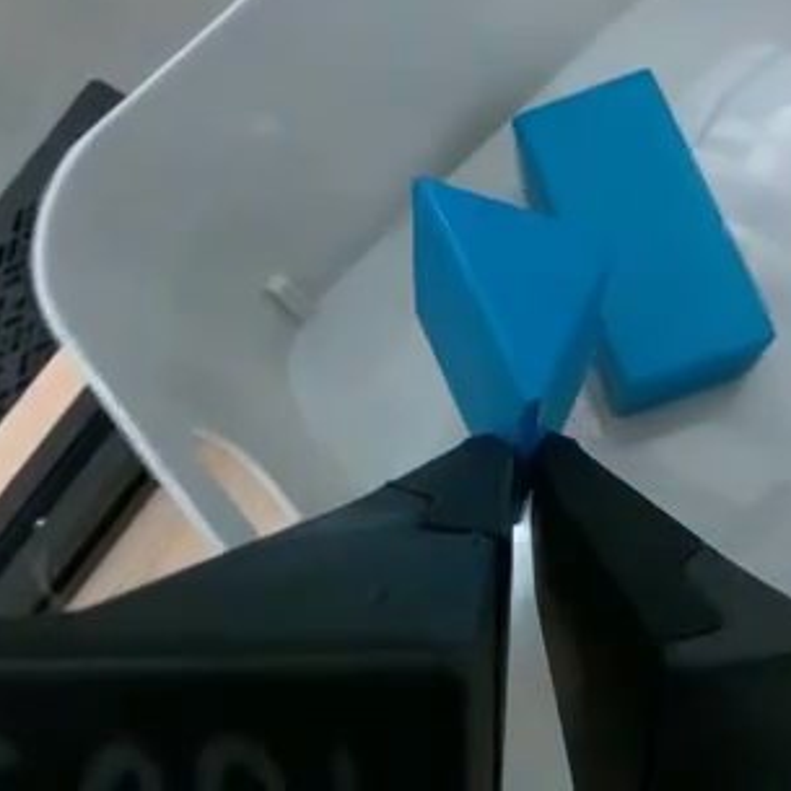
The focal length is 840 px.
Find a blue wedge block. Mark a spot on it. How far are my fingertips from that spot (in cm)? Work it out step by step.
Where the fingertips would meet: at (516, 480), depth: about 11.0 cm
Blue wedge block: at (494, 304), depth: about 10.1 cm
Ahead = object depth - fingertip depth = 10.1 - 11.0 = -0.9 cm
Right of the fingertips: about -0.3 cm
Down from the fingertips: about -2.2 cm
Straight-line distance = sqrt(ahead^2 + right^2 + down^2) = sqrt((-0.9)^2 + (-0.3)^2 + (-2.2)^2) = 2.4 cm
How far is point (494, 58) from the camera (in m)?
0.18
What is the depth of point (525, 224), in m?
0.11
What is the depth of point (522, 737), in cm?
16.4
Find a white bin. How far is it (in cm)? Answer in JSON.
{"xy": [250, 195], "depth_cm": 15.2}
